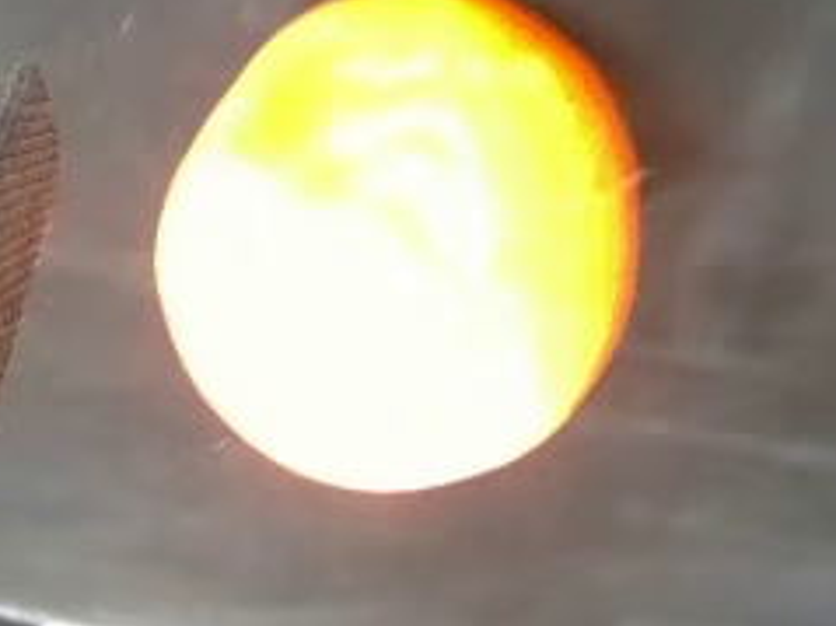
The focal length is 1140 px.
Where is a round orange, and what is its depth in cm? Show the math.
Pixel: (397, 232)
Edges: (212, 115), (607, 367)
Size in the image = sqrt((607 - 212)**2 + (367 - 115)**2) = 469 px
True size ~ 6.9 cm
Distance from the camera = focal length * true size / size in the image = 1140 * 6.9 / 469 = 16.8 cm
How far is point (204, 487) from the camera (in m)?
0.291
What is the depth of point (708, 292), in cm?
22.1
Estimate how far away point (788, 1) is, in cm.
18.3
